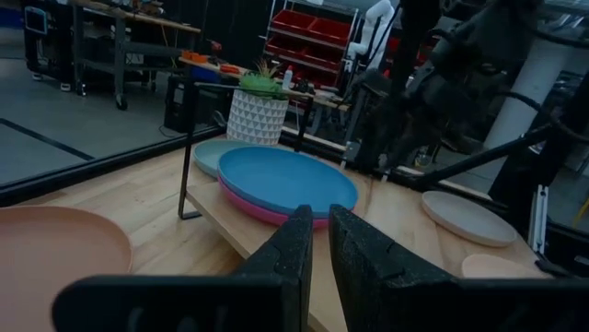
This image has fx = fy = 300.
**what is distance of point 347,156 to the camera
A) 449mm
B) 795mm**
B

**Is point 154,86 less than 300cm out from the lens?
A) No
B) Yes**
A

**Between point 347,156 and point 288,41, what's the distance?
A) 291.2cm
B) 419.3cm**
B

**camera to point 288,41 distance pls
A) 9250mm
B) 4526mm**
B

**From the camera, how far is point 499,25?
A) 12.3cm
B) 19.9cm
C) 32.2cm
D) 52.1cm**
C

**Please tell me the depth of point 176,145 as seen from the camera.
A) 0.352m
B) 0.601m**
B

